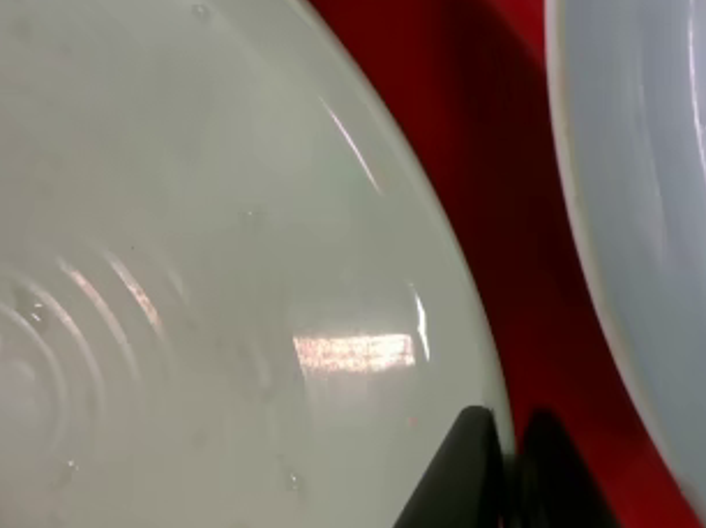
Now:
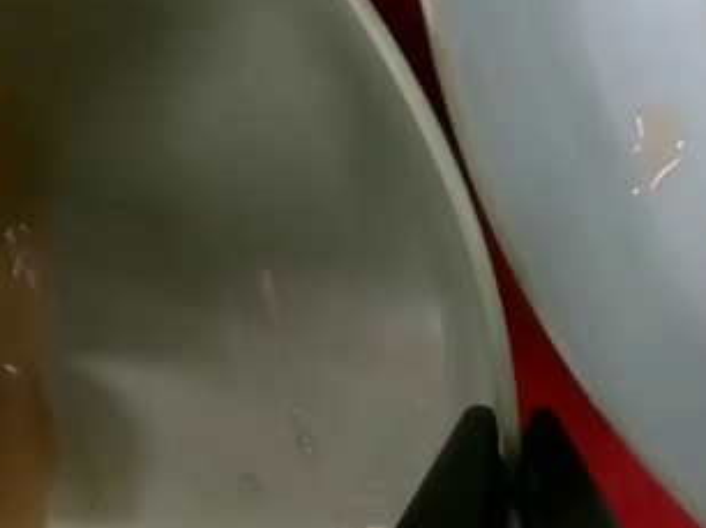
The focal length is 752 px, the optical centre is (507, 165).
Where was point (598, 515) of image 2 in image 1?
on the gripper
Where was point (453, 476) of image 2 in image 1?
on the gripper
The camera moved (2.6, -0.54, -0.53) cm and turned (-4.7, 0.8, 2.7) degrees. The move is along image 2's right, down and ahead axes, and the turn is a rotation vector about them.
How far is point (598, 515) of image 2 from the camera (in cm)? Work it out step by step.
Same point in image 1: it moves with the camera, so can't triangulate
Depth by eye ≈ 6.5 cm
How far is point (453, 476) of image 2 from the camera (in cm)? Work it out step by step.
Same point in image 1: it moves with the camera, so can't triangulate
Depth by eye ≈ 7.2 cm
